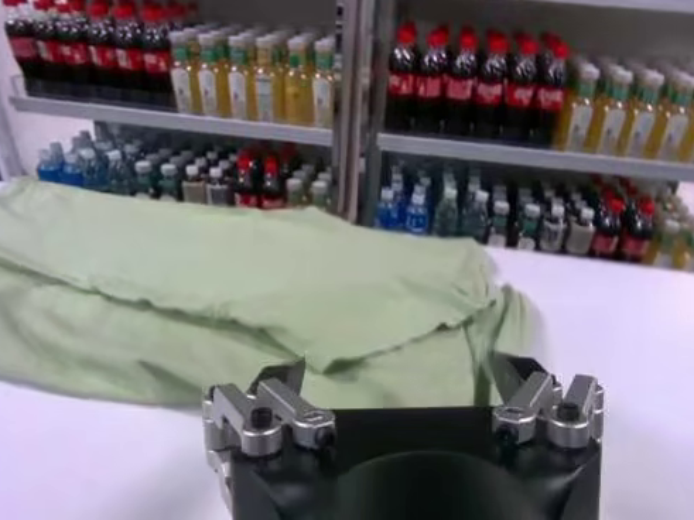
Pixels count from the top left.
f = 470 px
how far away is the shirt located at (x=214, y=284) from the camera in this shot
Around 40.8 cm.
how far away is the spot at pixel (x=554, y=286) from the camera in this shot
Around 42.5 cm.
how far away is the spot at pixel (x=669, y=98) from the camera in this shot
Around 101.3 cm.
